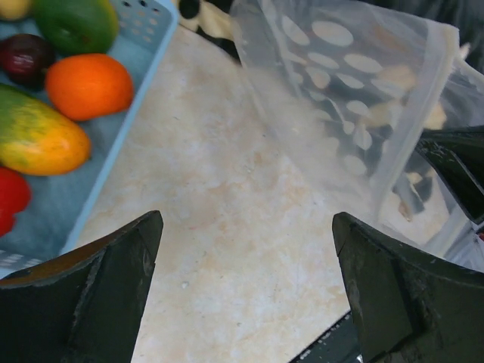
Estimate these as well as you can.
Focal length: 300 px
**Question:** If the arm jogs its gripper a bit to the left in the camera image, does that move it toward or away from the green fruit located at x=79, y=26?
**Answer:** Toward

**Question:** In the camera's view, which way, right or left, should the orange toy fruit located at x=88, y=86 be pushed to move it toward the gripper?
**Answer:** Right

**Question:** A scanner reads this picture one horizontal line at a time, beginning with the bottom line. Which of the red fruit located at x=16, y=196 or the green fruit located at x=79, y=26 does it reach first?
**Answer:** The red fruit

